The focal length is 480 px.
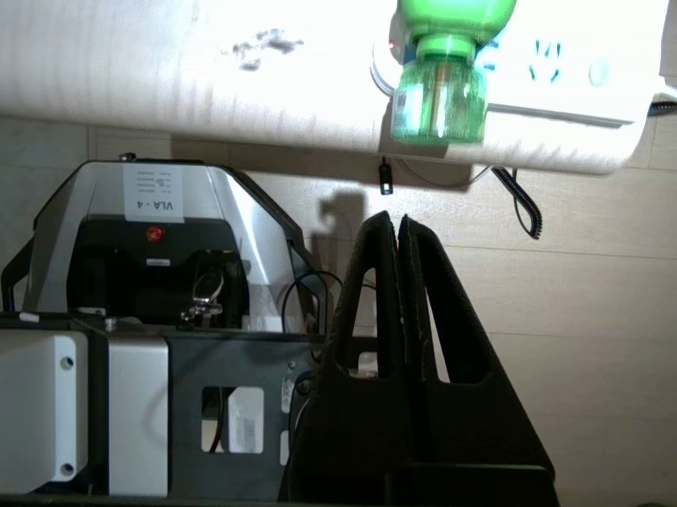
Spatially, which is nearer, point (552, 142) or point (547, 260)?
point (552, 142)

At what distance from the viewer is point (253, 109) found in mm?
325

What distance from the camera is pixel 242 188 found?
86.9cm

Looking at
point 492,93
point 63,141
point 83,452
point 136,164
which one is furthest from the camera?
point 63,141

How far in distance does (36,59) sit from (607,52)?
0.358 m

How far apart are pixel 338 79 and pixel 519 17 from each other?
4.57 inches

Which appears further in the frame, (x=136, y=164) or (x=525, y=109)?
(x=136, y=164)

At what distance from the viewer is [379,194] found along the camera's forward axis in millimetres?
1096

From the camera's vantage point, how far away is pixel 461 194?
1.101 meters

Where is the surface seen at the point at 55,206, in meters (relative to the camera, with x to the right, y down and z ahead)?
(-0.513, -0.086, 0.885)

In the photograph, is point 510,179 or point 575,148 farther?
point 510,179

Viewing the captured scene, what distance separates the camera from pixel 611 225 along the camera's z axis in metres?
1.087

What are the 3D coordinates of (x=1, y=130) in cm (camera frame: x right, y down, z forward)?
(-73.8, -27.1, 107.0)

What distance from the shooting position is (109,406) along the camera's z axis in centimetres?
43.4

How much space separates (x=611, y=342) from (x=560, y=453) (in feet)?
1.029

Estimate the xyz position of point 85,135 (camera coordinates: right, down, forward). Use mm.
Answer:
(-552, -258, 1063)

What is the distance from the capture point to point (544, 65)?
27.7 cm

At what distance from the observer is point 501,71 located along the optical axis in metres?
0.280

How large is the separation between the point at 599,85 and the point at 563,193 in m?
0.886

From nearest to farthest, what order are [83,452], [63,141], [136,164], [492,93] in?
[492,93]
[83,452]
[136,164]
[63,141]

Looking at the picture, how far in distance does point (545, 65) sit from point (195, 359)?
35.8 centimetres

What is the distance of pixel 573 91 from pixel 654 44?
57 millimetres

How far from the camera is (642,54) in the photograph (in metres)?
0.273
